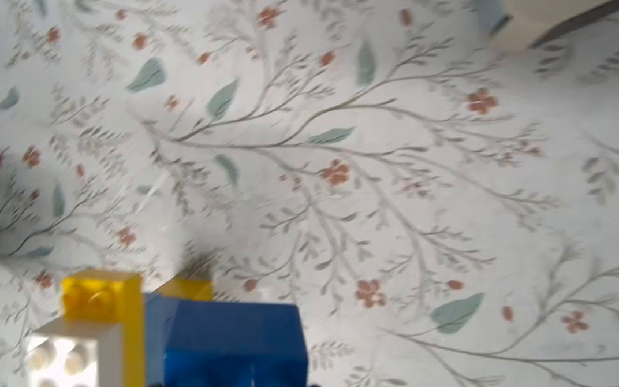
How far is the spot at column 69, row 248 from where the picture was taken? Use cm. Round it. 29
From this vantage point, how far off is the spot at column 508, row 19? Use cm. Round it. 21
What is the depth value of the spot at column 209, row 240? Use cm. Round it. 27
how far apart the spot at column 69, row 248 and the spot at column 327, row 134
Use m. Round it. 0.22
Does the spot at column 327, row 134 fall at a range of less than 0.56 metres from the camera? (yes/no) yes
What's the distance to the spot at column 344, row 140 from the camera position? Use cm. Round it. 26
